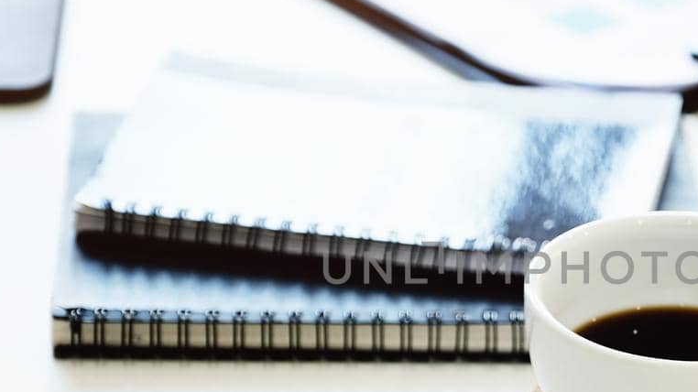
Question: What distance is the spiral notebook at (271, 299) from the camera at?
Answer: 68.5 centimetres

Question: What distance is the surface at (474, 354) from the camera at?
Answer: 68.5 centimetres

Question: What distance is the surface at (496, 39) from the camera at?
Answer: 84.4 centimetres

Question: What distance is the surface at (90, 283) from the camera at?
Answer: 68.4 centimetres

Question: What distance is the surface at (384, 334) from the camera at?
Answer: 68.1 centimetres

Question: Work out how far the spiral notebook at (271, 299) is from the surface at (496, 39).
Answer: 19.9 centimetres

